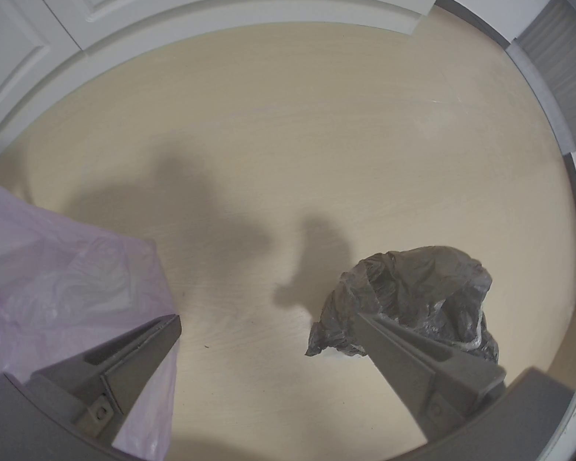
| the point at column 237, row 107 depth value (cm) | 24.4 |
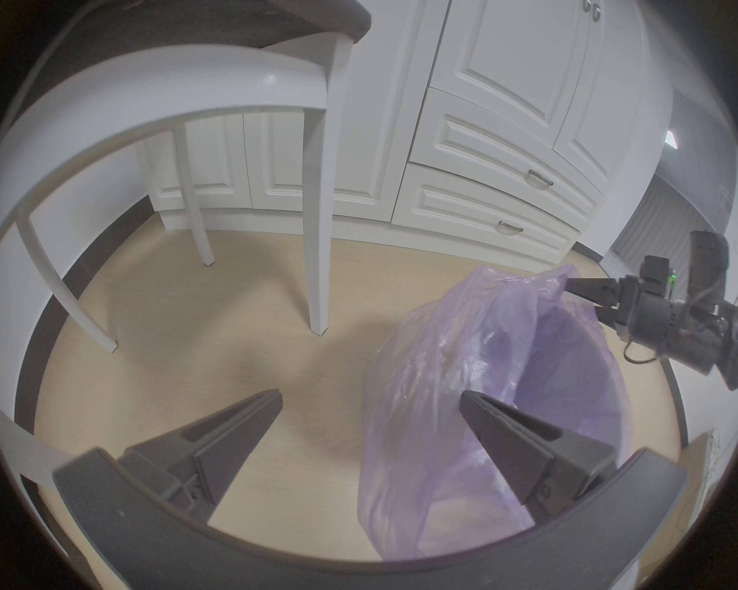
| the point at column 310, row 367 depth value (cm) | 33.1 |
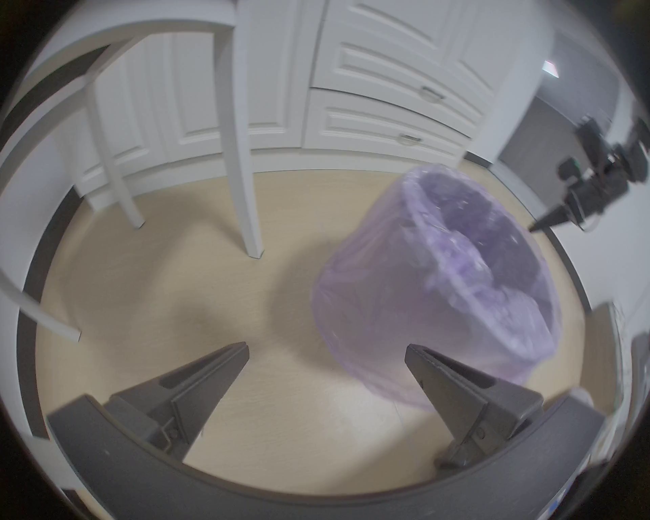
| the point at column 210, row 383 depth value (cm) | 5.6 |
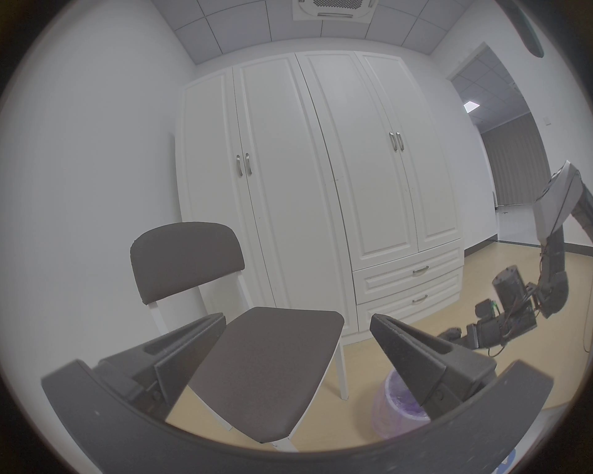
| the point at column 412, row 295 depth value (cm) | 75.2 |
